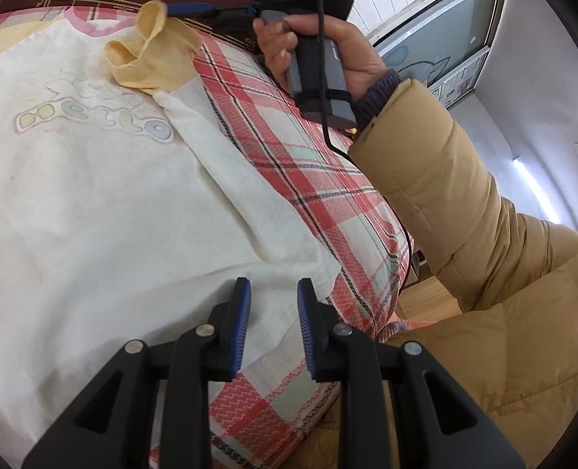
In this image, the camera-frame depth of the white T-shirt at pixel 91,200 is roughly 9 cm.
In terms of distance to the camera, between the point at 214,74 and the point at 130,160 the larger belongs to the point at 214,74.
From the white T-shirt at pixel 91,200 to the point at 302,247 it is 16 cm.
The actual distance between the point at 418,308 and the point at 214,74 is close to 142 cm.
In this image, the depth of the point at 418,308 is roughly 118 cm.
